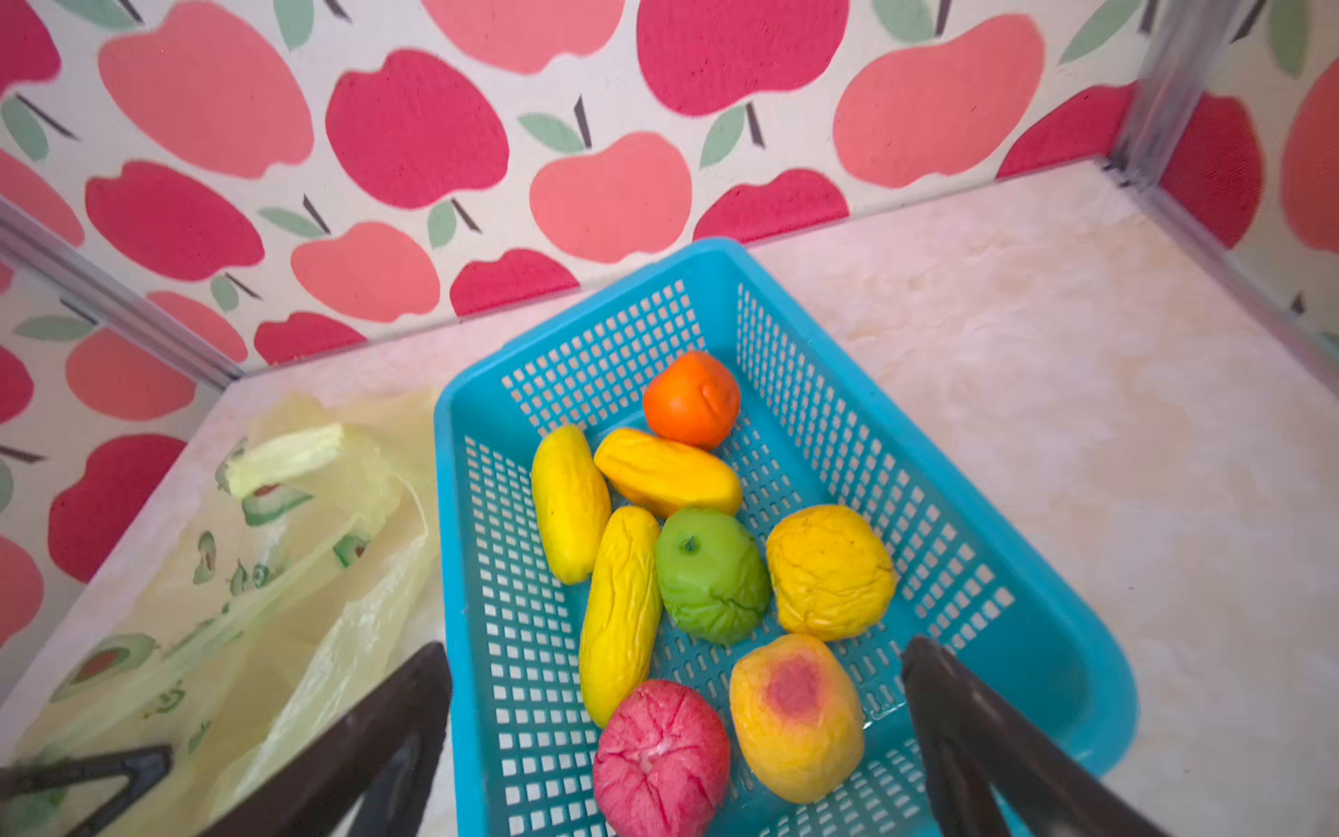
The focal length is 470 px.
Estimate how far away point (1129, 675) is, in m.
0.168
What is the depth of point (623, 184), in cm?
53.5
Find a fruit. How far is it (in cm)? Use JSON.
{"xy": [714, 577], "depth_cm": 26.2}
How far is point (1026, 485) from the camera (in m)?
0.311
